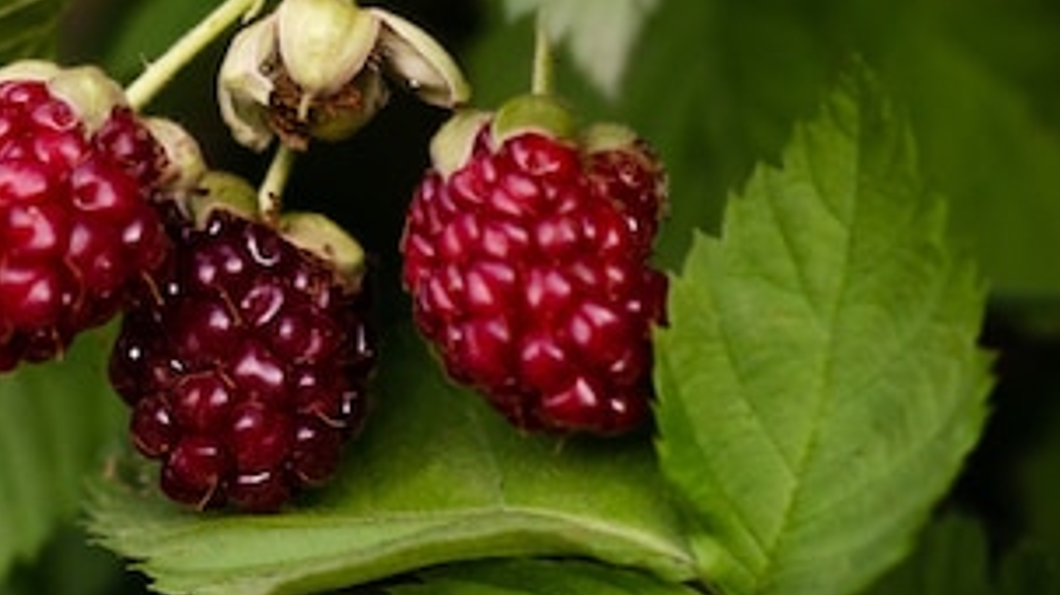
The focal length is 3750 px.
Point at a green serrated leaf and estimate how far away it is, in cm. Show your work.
Pixel: (404, 505)
Edge pixels: (96, 533), (655, 477)
Size in pixels = sqrt((655 - 96)^2 + (533 - 477)^2) = 562 px
Actual size: about 4.1 cm
Depth = focal length * actual size / size in pixels = 3750 * 4.1 / 562 = 27.4 cm
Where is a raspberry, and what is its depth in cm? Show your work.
Pixel: (540, 271)
Edge pixels: (502, 113), (582, 428)
Size in pixels = sqrt((582 - 502)^2 + (428 - 113)^2) = 325 px
Actual size: about 2.3 cm
Depth = focal length * actual size / size in pixels = 3750 * 2.3 / 325 = 26.5 cm
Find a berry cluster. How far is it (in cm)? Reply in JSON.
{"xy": [292, 281], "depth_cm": 27.3}
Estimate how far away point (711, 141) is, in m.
0.32
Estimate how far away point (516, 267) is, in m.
0.26
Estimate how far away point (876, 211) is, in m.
0.26
